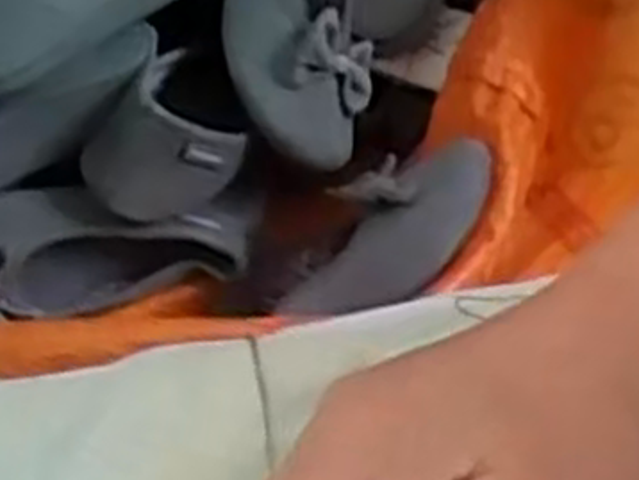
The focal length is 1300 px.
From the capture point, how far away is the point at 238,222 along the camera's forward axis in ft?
2.785

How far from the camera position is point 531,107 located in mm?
835

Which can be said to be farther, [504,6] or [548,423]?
[504,6]

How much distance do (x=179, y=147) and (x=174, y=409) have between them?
1.271 feet

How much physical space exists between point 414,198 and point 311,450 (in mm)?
482

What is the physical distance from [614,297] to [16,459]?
7.93 inches

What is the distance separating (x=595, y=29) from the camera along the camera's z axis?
846 mm

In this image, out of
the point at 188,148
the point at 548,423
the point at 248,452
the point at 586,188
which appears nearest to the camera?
the point at 548,423

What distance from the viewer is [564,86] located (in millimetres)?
837

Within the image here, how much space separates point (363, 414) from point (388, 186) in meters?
0.482

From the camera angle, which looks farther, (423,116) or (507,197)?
(423,116)

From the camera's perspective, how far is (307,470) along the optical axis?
0.299 meters

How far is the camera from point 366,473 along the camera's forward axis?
291 millimetres

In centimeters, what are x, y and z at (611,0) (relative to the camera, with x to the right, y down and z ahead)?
(19.3, -15.8, 88.4)

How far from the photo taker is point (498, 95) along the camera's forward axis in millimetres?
818

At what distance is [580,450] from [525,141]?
0.541m

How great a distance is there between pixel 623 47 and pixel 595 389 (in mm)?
604

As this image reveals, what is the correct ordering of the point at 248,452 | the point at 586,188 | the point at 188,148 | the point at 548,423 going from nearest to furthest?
the point at 548,423, the point at 248,452, the point at 188,148, the point at 586,188

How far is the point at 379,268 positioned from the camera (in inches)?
30.83

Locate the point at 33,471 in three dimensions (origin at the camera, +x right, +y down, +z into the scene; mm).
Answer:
(-90, 73, 401)

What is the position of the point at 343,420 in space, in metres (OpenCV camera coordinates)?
(0.006, 0.042, 0.303)

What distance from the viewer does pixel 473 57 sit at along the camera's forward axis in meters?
0.830
